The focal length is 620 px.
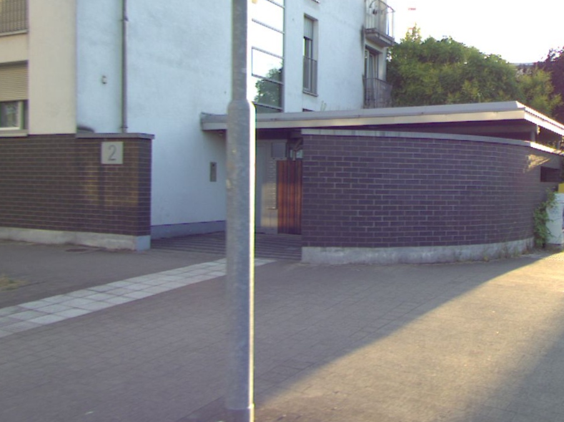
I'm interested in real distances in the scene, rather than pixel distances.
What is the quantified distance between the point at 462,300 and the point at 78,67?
322 inches

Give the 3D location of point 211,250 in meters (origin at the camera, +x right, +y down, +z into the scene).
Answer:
(-1.17, 0.66, 10.88)

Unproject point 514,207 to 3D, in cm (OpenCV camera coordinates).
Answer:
(402, -7, 1031)

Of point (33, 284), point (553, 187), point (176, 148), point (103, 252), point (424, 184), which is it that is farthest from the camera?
point (176, 148)

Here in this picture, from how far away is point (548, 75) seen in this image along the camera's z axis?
22.1 metres

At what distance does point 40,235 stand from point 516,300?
355 inches

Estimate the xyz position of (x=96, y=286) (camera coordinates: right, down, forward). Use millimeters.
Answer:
(-2201, 875, 7805)

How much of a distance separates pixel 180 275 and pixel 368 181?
305cm

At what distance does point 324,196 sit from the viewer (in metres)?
9.38

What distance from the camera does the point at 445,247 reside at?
9577 mm

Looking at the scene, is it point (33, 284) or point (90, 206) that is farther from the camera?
point (90, 206)

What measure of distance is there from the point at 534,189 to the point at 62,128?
8.76 m

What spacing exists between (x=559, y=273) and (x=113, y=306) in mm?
5978

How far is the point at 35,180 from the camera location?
12.3 m

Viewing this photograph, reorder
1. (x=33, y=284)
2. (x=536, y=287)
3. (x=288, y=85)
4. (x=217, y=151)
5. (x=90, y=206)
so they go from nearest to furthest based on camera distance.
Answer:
(x=536, y=287) < (x=33, y=284) < (x=90, y=206) < (x=217, y=151) < (x=288, y=85)

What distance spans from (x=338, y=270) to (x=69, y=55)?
651 centimetres

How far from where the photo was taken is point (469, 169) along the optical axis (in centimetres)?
969

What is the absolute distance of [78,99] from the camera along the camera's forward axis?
11687mm

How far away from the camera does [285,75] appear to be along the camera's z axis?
57.4ft

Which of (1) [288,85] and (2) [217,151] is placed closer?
(2) [217,151]

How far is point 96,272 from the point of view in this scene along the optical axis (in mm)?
8729

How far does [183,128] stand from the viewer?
1410 cm

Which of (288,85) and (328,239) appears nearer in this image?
(328,239)
